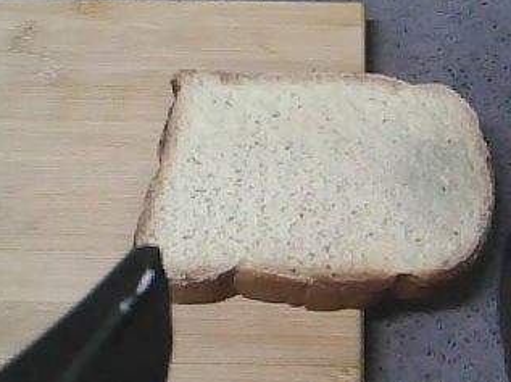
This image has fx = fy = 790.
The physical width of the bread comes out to 13.6 cm.
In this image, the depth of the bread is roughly 31.5 cm.
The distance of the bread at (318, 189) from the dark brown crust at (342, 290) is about 4.3 cm.
